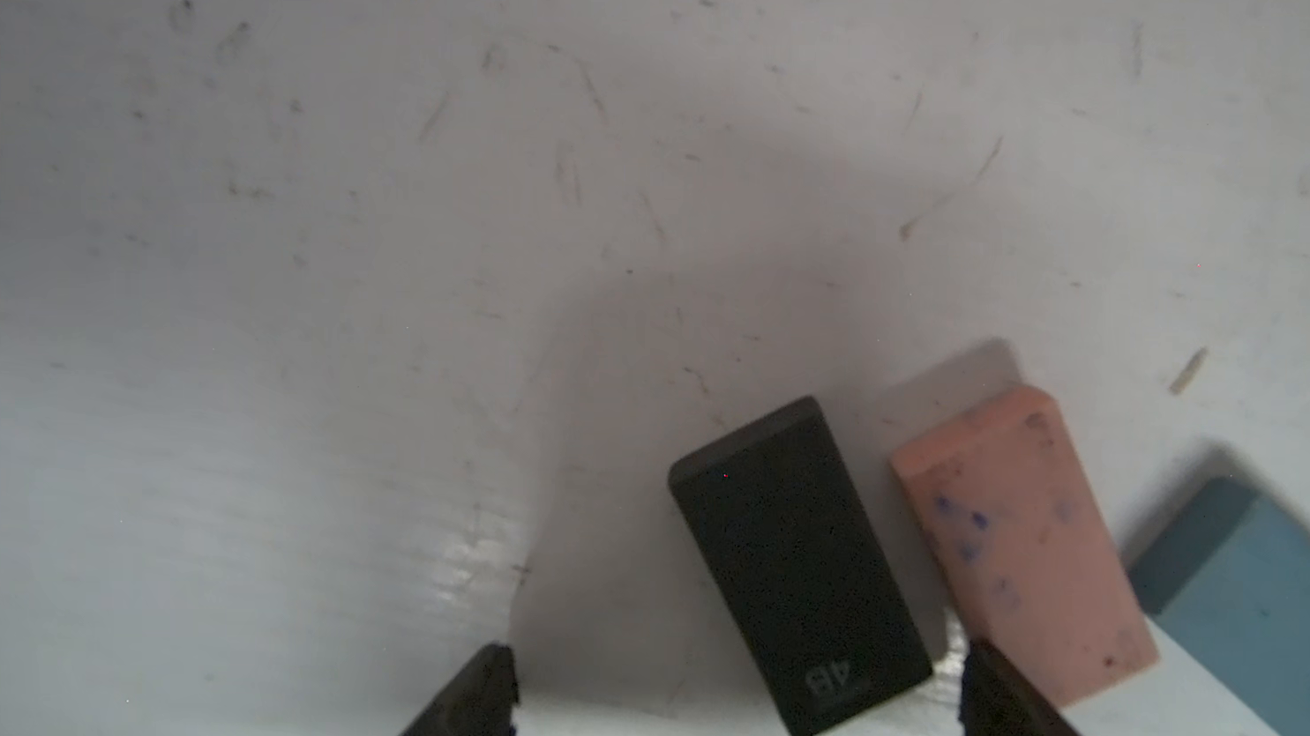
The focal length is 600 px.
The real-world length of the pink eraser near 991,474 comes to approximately 5 cm.
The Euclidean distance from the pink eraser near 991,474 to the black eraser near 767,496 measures 3 cm.
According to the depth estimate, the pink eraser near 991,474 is 9 cm from the camera.
